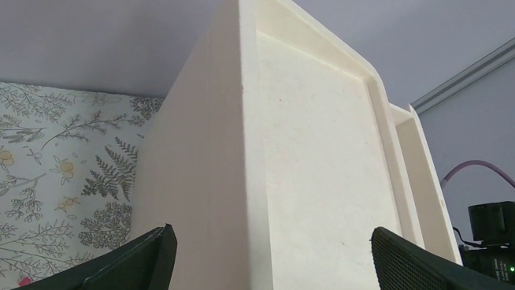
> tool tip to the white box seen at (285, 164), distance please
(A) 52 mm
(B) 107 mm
B
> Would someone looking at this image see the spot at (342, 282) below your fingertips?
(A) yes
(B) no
A
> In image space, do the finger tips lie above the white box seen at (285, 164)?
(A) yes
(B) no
B
